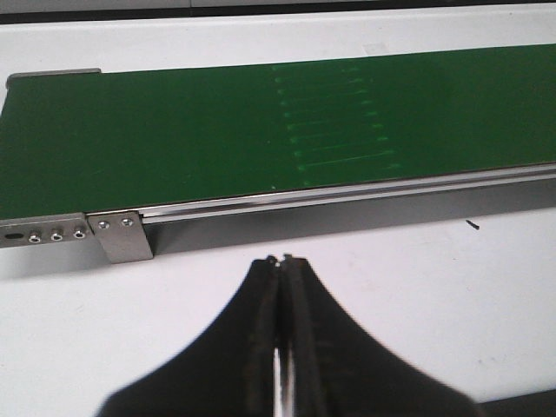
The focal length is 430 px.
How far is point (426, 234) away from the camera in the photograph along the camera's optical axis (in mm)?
391

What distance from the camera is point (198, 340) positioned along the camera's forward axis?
0.239ft

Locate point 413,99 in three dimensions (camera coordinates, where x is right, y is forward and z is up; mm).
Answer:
(122, 388, 82)

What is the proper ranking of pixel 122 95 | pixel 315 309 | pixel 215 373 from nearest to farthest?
pixel 215 373
pixel 315 309
pixel 122 95

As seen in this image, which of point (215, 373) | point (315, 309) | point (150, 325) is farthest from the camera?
point (150, 325)

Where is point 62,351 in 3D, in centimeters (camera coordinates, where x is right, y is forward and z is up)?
(-15.6, 31.2, -11.6)

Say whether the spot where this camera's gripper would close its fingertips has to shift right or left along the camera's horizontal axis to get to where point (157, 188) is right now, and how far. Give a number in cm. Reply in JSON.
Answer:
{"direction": "left", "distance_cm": 8.8}

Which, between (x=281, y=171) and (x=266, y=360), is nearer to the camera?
(x=266, y=360)

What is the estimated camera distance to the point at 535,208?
16.38 inches

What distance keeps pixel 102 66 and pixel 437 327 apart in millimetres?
443

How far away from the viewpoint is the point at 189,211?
31.4 centimetres

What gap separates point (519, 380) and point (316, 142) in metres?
0.235

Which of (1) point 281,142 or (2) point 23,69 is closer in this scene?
(1) point 281,142

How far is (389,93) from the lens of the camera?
1.283 feet

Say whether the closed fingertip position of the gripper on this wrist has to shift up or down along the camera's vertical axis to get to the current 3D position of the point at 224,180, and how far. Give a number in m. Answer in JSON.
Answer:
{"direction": "up", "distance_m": 0.041}

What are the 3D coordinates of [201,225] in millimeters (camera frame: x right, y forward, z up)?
(-69, 382, -31)

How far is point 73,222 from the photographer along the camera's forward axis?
297 mm

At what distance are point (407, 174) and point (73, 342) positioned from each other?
0.918 feet

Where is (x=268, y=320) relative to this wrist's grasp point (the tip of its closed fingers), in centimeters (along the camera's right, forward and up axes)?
(-0.1, -3.6, 0.9)

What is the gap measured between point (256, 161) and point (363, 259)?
128mm

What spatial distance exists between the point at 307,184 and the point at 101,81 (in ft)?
0.680

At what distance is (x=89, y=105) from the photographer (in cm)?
36.1

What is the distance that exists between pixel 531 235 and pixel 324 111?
22.2cm

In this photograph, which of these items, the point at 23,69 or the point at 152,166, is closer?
the point at 152,166

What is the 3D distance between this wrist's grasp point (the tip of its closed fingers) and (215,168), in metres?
0.223

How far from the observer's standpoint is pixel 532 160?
351 millimetres

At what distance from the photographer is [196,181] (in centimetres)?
32.0
